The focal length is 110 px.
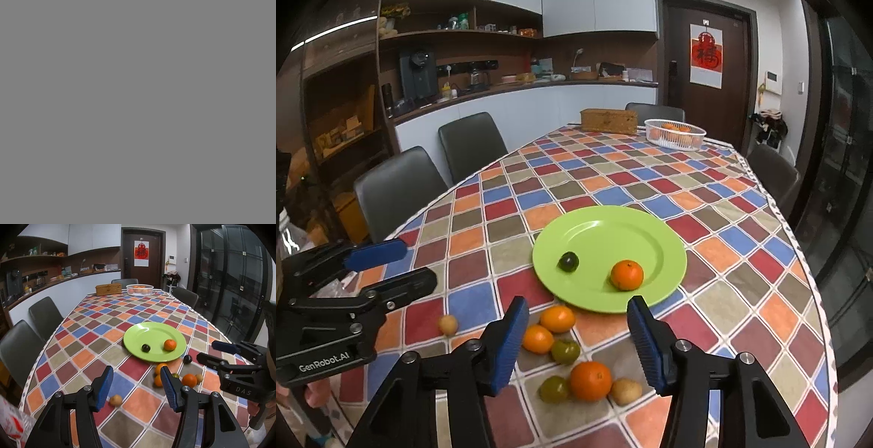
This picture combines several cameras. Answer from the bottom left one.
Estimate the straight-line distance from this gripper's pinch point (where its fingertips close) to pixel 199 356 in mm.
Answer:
98

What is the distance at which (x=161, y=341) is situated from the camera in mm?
374

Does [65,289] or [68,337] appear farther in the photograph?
[65,289]

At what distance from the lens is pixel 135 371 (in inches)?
10.97

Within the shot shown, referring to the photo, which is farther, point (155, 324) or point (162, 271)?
point (162, 271)

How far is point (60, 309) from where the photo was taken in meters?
1.143

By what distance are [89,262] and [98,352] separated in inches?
87.75

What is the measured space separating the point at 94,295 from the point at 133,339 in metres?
0.867

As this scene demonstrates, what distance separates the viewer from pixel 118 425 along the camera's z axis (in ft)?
0.536

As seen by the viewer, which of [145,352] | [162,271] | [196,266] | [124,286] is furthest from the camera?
[162,271]

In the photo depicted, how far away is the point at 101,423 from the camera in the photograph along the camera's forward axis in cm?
16.2

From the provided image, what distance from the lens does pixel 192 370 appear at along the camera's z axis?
10.81 inches

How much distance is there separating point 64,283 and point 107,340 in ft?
5.040

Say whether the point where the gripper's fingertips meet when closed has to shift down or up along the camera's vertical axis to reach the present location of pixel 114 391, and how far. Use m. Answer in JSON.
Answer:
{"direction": "down", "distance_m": 0.085}

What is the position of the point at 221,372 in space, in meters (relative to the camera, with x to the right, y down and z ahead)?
(0.100, 0.037, 0.091)

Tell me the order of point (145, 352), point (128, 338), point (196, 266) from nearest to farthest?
point (145, 352), point (128, 338), point (196, 266)

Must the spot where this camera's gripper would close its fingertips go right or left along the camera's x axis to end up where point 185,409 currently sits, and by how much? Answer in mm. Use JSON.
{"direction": "right", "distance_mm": 32}

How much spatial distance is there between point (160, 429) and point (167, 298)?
3.028ft

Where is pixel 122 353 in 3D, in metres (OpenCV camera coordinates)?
(-0.045, 0.040, 0.329)

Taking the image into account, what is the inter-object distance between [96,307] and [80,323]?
8.93 inches

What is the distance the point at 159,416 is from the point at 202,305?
198.6cm

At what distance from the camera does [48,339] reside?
72.8 centimetres

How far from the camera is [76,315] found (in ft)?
1.897

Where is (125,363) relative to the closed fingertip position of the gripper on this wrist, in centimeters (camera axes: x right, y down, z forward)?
(-3.2, 2.9, 16.9)

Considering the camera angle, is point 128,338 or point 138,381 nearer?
point 138,381

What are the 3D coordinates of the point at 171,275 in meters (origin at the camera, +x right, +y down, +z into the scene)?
(0.724, -1.385, 1.835)

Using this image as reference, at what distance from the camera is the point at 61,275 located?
4.573 ft
